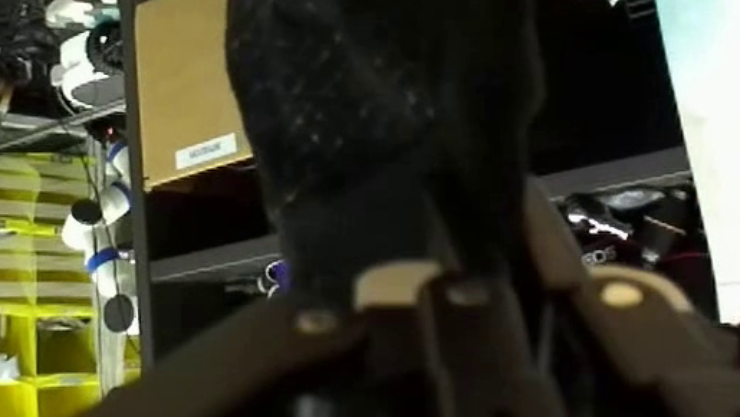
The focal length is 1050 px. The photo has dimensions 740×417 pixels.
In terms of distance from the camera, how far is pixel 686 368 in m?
0.11

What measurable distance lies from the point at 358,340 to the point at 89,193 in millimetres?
4607

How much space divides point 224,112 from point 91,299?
10.728 feet

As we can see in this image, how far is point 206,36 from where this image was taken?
1.45m

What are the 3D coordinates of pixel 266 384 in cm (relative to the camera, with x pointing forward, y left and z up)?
(10.8, 1.1, -1.8)

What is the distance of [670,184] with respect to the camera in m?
1.10

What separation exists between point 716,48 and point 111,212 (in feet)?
12.74

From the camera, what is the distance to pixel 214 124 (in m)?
1.43

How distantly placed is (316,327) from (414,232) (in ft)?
0.17

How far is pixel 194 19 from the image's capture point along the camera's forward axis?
4.821 feet

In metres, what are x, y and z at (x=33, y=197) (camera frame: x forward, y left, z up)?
(4.373, 1.422, 0.046)

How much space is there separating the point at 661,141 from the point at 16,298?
3533 millimetres

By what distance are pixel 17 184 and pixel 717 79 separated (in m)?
4.15

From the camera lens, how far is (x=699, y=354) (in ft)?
0.39

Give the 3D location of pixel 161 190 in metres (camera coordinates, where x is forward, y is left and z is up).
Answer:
(1.547, 0.310, 0.027)

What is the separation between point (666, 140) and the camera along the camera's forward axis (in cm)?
117.6

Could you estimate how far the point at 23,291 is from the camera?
4256mm

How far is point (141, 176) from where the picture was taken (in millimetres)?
1525
